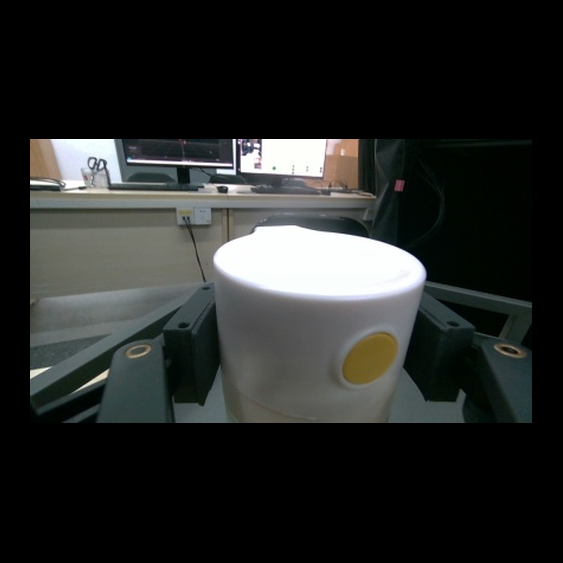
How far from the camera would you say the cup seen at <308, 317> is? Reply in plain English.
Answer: It's roughly 0.06m from the lens.
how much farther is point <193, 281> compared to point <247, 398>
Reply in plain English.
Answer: 1.44m farther.
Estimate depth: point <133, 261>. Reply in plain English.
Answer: Around 1.35m.
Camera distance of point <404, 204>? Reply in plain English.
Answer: Roughly 1.38m from the viewpoint.
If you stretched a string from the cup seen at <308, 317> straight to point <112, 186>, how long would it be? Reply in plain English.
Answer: About 1.62m, straight-line.
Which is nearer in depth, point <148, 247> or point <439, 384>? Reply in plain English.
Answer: It looks like point <439, 384> is nearer.
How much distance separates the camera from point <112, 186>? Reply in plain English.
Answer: 1.32m or so.
